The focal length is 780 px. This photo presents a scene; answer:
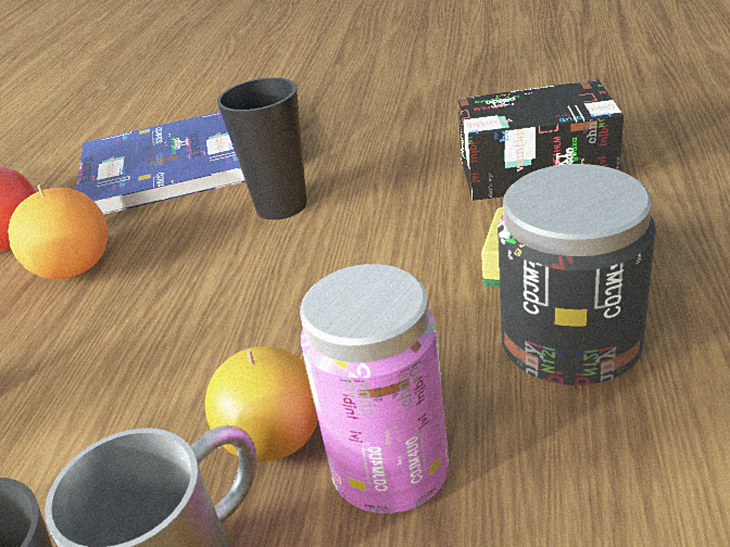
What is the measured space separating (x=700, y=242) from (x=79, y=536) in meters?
0.469

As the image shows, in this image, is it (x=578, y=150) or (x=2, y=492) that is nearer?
(x=2, y=492)

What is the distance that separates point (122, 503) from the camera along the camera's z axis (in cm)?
40.5

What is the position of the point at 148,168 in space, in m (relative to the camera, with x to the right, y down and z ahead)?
(-0.219, -0.106, 0.780)

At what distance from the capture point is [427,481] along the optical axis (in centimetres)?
41.7

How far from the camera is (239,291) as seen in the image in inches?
24.22

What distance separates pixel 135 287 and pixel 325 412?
0.305 m

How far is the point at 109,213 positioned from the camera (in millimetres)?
748

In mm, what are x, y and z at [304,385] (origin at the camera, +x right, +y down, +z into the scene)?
(-35, 65, 447)

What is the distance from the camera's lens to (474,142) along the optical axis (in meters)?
0.647

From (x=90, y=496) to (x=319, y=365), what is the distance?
13.6 centimetres

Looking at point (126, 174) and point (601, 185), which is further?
point (126, 174)

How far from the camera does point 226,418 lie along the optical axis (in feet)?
1.428

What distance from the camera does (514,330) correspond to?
1.594 ft

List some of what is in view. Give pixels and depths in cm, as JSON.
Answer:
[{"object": "mug", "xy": [147, 491], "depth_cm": 40.9}, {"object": "box", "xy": [536, 134], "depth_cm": 64.4}, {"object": "jar", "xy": [377, 385], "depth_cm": 36.6}, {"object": "book", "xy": [158, 163], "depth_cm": 78.7}]

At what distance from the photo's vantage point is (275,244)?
0.664 m

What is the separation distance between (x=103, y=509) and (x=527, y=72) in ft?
2.234
